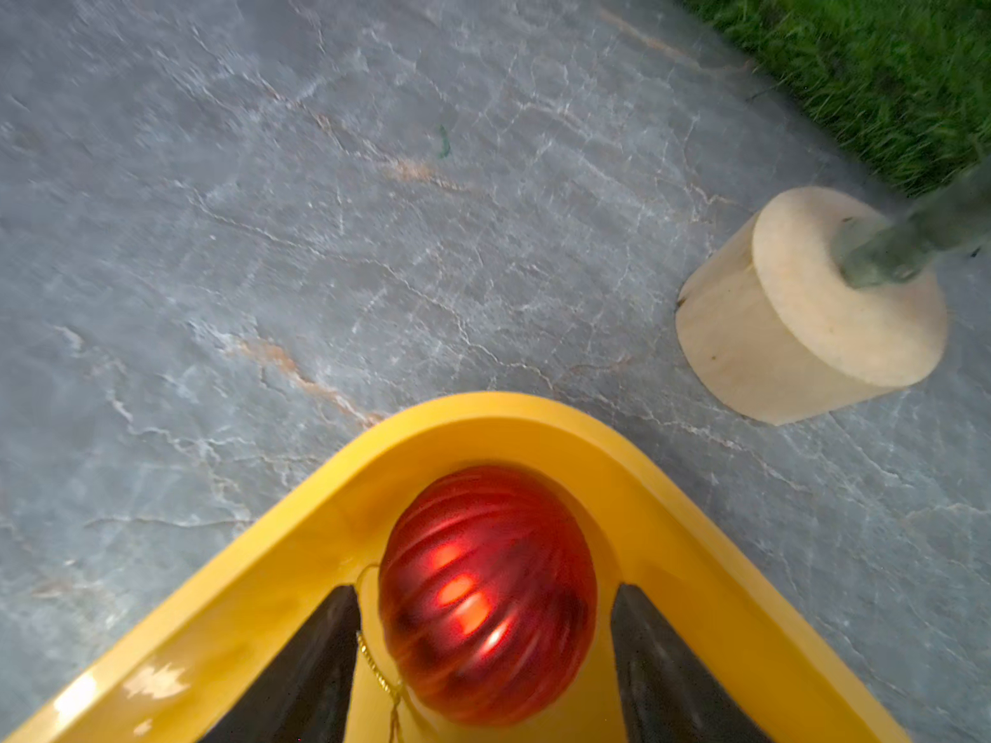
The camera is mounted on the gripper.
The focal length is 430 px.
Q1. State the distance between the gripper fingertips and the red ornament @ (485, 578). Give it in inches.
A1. 0.4 inches.

